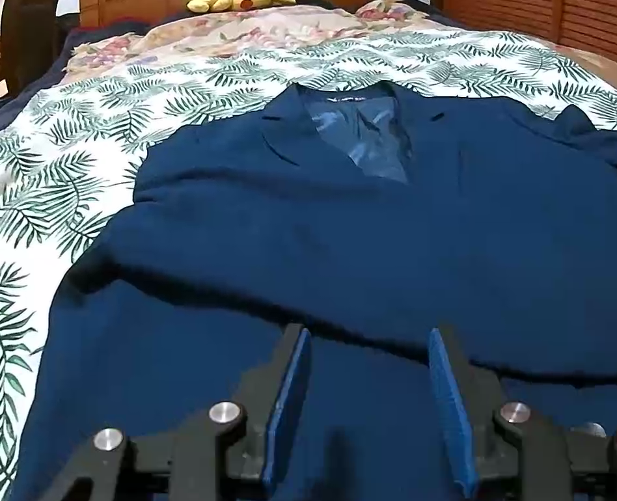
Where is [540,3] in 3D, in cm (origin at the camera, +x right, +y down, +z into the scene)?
(65.7, -73.5, 86.2)

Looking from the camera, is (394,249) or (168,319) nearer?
(168,319)

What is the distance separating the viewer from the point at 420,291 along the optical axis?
20.0cm

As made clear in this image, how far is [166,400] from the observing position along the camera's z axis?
0.517ft

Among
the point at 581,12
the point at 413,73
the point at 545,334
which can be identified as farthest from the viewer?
the point at 581,12

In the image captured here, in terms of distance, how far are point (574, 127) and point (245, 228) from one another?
0.350 m

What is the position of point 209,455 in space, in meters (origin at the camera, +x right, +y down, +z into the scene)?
(-0.020, 0.038, 0.066)

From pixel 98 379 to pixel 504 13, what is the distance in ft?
4.647

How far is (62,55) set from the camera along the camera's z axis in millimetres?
1146

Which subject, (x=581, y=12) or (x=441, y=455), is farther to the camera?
(x=581, y=12)

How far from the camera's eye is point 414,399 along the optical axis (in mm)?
149

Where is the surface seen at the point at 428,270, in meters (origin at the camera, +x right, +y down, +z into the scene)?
(0.066, 0.011, 0.214)

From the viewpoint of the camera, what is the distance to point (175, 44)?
1.156 meters

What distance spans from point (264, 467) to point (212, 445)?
1.1 cm

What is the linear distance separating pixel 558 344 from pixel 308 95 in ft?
1.353

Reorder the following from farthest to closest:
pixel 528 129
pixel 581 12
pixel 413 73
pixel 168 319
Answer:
pixel 581 12 > pixel 413 73 > pixel 528 129 > pixel 168 319

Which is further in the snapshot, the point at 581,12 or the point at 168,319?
the point at 581,12

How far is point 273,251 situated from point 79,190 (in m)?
0.244

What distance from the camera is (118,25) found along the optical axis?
129.3 centimetres

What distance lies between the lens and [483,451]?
0.062 m

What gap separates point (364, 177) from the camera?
12.39 inches

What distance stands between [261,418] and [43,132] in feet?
2.005

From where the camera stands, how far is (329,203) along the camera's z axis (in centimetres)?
28.1
